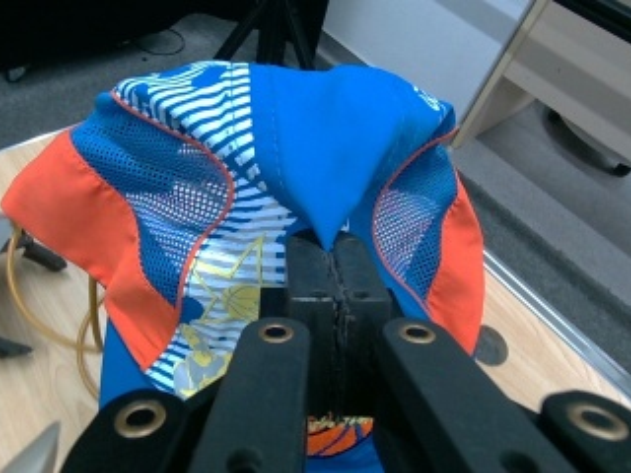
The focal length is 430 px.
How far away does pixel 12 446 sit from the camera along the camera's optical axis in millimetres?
348

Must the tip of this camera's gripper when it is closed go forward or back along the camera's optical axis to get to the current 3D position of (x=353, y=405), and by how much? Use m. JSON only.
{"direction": "back", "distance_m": 0.029}

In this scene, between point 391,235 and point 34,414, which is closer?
point 391,235

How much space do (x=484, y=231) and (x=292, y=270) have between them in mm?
1503

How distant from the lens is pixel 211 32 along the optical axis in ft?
6.034

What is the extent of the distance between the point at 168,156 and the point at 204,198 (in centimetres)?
1.6

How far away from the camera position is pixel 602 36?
121.1cm

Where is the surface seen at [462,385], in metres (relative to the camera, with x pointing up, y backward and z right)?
(-0.020, -0.060, 0.020)

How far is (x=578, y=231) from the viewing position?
156.9 centimetres

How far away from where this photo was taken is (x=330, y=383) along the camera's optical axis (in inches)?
3.29

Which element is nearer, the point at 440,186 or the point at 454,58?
the point at 440,186

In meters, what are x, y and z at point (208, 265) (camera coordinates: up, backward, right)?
(-0.009, -0.127, -0.032)

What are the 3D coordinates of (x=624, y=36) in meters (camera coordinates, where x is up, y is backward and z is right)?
(0.387, -0.867, 0.593)

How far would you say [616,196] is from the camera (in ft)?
5.655

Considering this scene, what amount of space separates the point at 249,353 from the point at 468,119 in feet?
5.456

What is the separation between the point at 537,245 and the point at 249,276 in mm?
1563

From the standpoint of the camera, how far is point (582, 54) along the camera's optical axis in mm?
1263

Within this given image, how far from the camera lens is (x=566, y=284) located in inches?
55.85

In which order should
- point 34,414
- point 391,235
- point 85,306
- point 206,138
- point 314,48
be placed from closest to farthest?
point 206,138, point 391,235, point 34,414, point 85,306, point 314,48

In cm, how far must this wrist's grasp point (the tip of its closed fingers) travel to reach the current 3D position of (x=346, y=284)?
2.8

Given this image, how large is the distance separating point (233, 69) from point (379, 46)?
5.584 ft

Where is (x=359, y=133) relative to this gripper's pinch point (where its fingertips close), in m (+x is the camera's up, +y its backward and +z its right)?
(0.035, -0.006, 0.011)

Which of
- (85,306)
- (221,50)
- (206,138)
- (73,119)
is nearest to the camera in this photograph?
(206,138)

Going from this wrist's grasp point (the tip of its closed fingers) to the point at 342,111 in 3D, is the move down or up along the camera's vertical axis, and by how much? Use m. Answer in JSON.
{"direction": "up", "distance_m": 0.042}

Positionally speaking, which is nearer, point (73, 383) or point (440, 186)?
point (440, 186)

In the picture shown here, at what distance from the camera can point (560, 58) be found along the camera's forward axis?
1.301 meters

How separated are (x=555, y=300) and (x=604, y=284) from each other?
0.208 m
